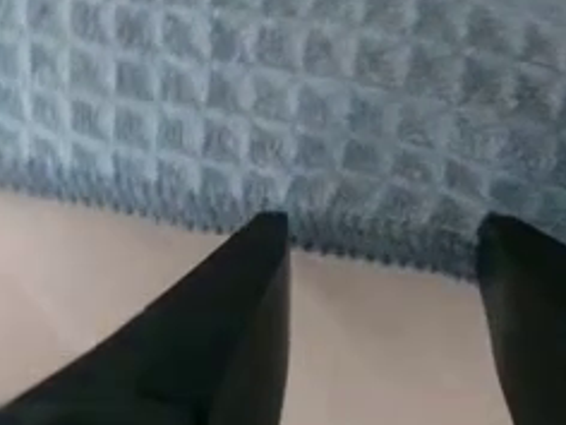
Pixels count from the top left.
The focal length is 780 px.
[request] Depth to the spot at [61, 3], please. No need to be exact.
[reply] around 4 inches
[request] Distance from the spot at [444, 116] to the spot at [61, 3]? No need to be exact.
[reply] around 2 inches
[request] From where this photo was taken, how far away is the spot at [442, 104]? No need to be exact.
[reply] around 4 inches
